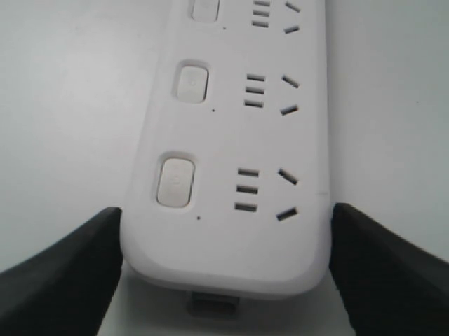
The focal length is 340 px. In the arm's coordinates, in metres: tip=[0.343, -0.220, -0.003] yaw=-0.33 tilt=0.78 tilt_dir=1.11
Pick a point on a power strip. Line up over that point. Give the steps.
Power strip: pixel (226, 213)
Where the gripper would land: (228, 244)
Error right in the picture ≈ -0.002 m
Error up in the picture ≈ 0.008 m
Picture right, in the arm's axes = (cos(yaw), sin(yaw)) = (cos(-0.33), sin(-0.33)) = (0.946, -0.324)
Picture up, in the arm's axes = (-sin(yaw), cos(yaw)) = (0.324, 0.946)
Move = error right × picture right + error up × picture up = -0.002 × (0.946, -0.324) + 0.008 × (0.324, 0.946) = (0.001, 0.008) m
Target = tip + move = (0.343, -0.220) + (0.001, 0.008) = (0.344, -0.212) m
Distance to move = √(0.001² + 0.008²) = 0.008 m
Lined up before moving (within 0.02 m)? 0.008 < 0.02, so yes
